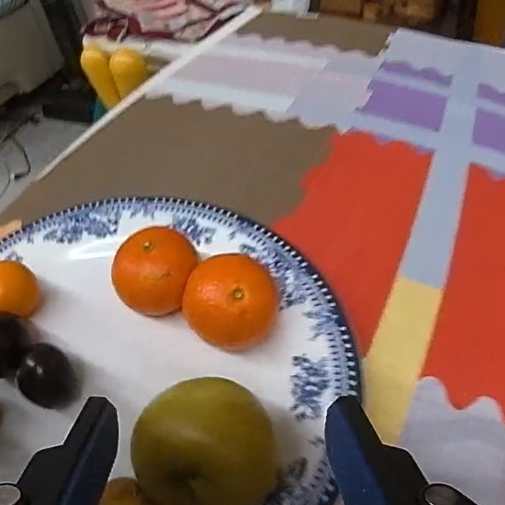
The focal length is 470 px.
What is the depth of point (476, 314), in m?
0.20
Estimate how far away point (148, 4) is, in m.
1.17
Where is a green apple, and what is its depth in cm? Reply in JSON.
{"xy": [204, 448], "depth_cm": 13.0}
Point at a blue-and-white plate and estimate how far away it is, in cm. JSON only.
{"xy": [128, 355], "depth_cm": 20.4}
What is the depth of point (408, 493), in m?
0.08
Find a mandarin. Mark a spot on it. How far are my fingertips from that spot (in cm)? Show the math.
Where the fingertips would meet: pixel (226, 410), depth ≈ 12.9 cm
Mandarin: pixel (229, 304), depth ≈ 18.0 cm
Ahead = object depth − fingertip depth = 18.0 − 12.9 = 5.1 cm
Right of the fingertips ≈ 0.2 cm
Down from the fingertips ≈ -2.8 cm
Distance = √(ahead² + right² + down²) = √(5.1² + 0.2² + (-2.8)²) = 5.8 cm
